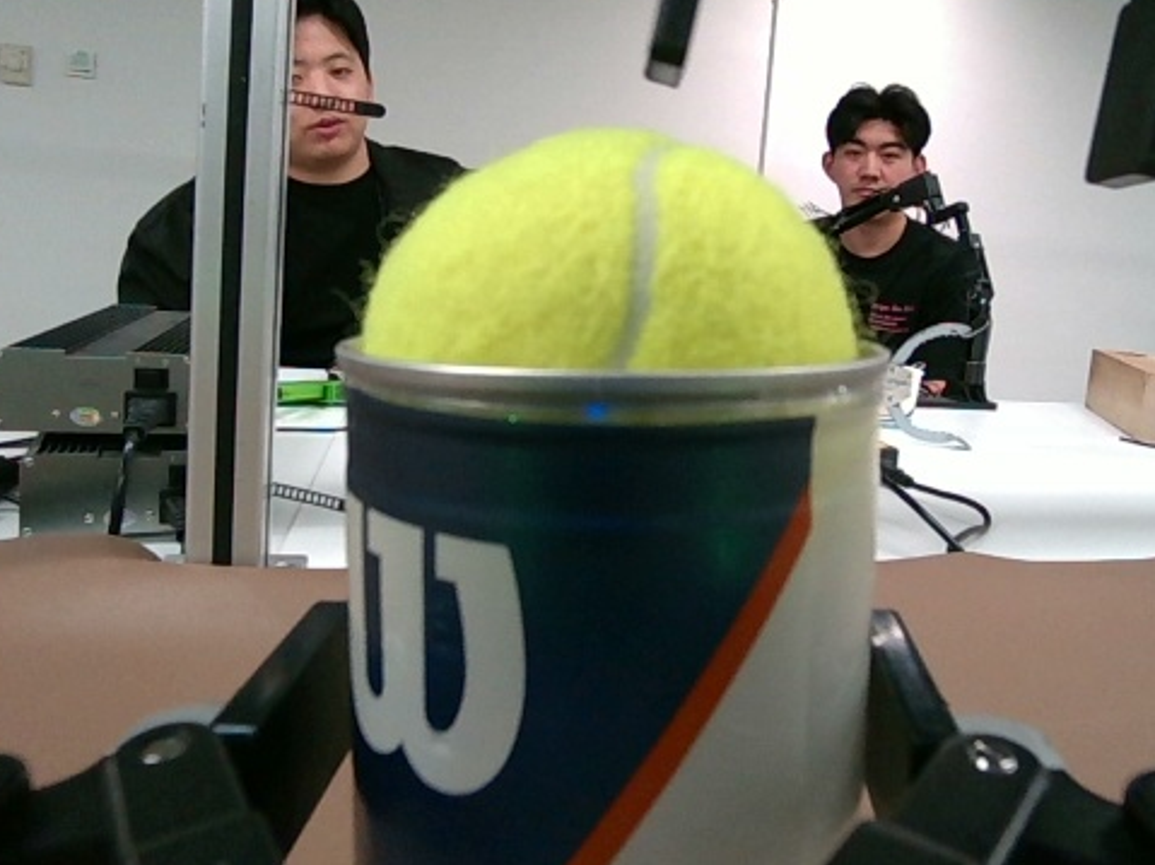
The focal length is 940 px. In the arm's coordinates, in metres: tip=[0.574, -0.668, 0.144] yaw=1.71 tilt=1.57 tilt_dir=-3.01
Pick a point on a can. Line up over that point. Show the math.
Can: pixel (611, 625)
Spot straight below the gripper: below the picture
Gap right in the picture ≈ 0.001 m
Gap up in the picture ≈ -0.065 m (as if seen from straight overhead; perspective puts the point's pixel above the landing spot)
Picture right, in the arm's axes = (cos(yaw), sin(yaw)) = (cos(1.71), sin(1.71)) = (-0.139, 0.990)
Picture up, in the arm's axes = (-sin(yaw), cos(yaw)) = (-0.990, -0.139)
Move = gap right × picture right + gap up × picture up = 0.001 × (-0.139, 0.990) + (-0.065) × (-0.990, -0.139) = (0.064, 0.010) m
New position = tip + move = (0.574, -0.668) + (0.064, 0.010) = (0.638, -0.658) m
Length of the move = √(0.064² + 0.010²) = 0.065 m
Lined up before the move (within 0.02 m)? 0.065 ≥ 0.02, so no
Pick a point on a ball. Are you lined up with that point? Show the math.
Ball: pixel (611, 251)
Spot straight below the gripper: below the picture
Gap right in the picture ≈ -0.003 m
Gap up in the picture ≈ -0.056 m (as if seen from straight overhead; perspective puts the point's pixel above the landing spot)
Picture right, in the arm's axes = (cos(yaw), sin(yaw)) = (cos(1.71), sin(1.71)) = (-0.139, 0.990)
Picture up, in the arm's axes = (-sin(yaw), cos(yaw)) = (-0.990, -0.139)
Move = gap right × picture right + gap up × picture up = -0.003 × (-0.139, 0.990) + (-0.056) × (-0.990, -0.139) = (0.056, 0.005) m
New position = tip + move = (0.574, -0.668) + (0.056, 0.005) = (0.630, -0.663) m
Length of the move = √(0.056² + 0.005²) = 0.056 m
Lined up (within 0.02 m)? 0.056 ≥ 0.02, so no
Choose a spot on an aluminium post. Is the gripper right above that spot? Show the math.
Aluminium post: pixel (247, 143)
Spot straight below the gripper: below the picture
Gap right in the picture ≈ -0.219 m
Gap up in the picture ≈ 0.335 m
Picture right, in the arm's axes = (cos(yaw), sin(yaw)) = (cos(1.71), sin(1.71)) = (-0.139, 0.990)
Picture up, in the arm's axes = (-sin(yaw), cos(yaw)) = (-0.990, -0.139)
Move = gap right × picture right + gap up × picture up = -0.219 × (-0.139, 0.990) + 0.335 × (-0.990, -0.139) = (-0.301, -0.263) m
New position = tip + move = (0.574, -0.668) + (-0.301, -0.263) = (0.273, -0.931) m
Length of the move = √((-0.301)² + (-0.263)²) = 0.400 m
Lined up (within 0.02 m)? 0.400 ≥ 0.02, so no
